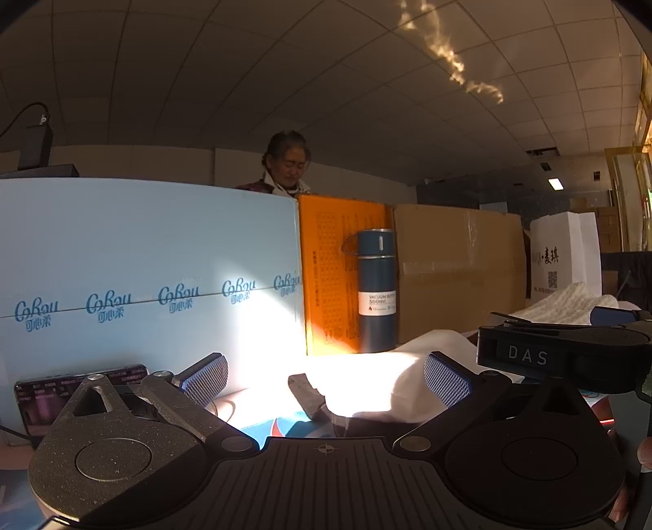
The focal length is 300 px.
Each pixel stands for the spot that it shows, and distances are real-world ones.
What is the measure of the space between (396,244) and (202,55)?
2346mm

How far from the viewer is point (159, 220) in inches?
11.72

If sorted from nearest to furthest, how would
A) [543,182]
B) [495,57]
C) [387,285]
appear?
[387,285] → [495,57] → [543,182]

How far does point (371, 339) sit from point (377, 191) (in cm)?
518.6

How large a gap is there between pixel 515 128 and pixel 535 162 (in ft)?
4.785

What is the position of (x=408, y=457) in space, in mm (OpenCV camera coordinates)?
(19, 41, 60)

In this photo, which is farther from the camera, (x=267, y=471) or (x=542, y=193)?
(x=542, y=193)

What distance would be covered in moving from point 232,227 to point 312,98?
290.4cm

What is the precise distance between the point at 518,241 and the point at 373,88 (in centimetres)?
253.7

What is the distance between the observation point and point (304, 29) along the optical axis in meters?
1.630

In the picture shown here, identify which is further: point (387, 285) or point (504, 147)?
point (504, 147)

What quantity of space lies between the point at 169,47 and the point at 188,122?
4.400 ft

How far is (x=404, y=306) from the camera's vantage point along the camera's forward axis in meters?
0.562

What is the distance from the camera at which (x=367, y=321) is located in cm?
49.2

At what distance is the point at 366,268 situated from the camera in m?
0.487

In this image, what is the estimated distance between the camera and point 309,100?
106.97 inches

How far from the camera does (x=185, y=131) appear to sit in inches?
119.17

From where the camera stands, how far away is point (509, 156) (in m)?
3.906

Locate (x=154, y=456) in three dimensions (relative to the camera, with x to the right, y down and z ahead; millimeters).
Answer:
(-39, 39, 52)

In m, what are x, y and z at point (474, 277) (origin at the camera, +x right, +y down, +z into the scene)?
(0.323, -0.006, 0.613)

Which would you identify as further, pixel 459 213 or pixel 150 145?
pixel 150 145

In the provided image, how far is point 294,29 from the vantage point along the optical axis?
1.620 m

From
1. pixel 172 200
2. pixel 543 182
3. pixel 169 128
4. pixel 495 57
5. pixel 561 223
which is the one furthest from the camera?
pixel 543 182
